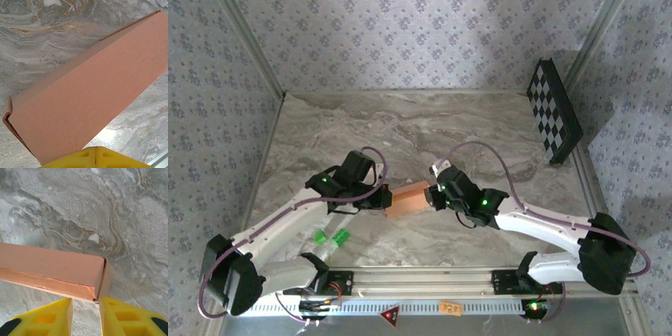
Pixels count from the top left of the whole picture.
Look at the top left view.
Q: Are my fingertips within 2 inches of the paper box near (x=98, y=92)? True or false?
A: true
